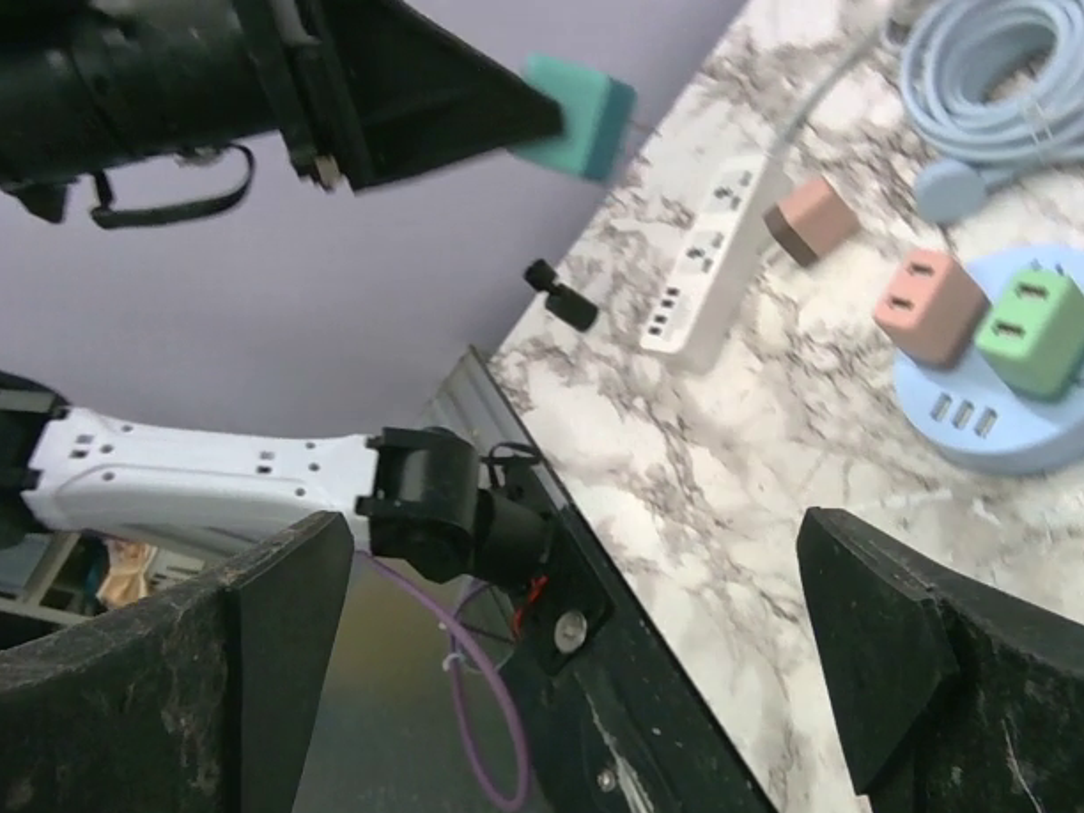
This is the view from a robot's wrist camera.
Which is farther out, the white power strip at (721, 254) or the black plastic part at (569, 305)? the black plastic part
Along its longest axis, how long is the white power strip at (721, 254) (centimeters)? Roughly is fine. 16 cm
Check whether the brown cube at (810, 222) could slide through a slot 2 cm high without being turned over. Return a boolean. false
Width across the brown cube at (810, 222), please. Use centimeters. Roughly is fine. 4 cm
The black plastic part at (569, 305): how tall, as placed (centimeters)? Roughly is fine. 6 cm
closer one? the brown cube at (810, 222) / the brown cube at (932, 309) the brown cube at (932, 309)
